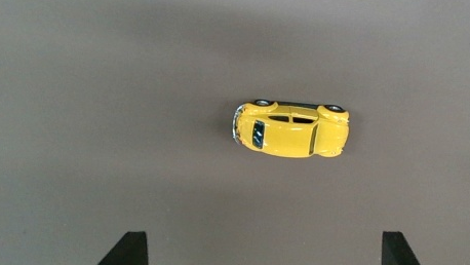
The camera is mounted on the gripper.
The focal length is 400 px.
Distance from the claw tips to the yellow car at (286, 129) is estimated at 19 cm.
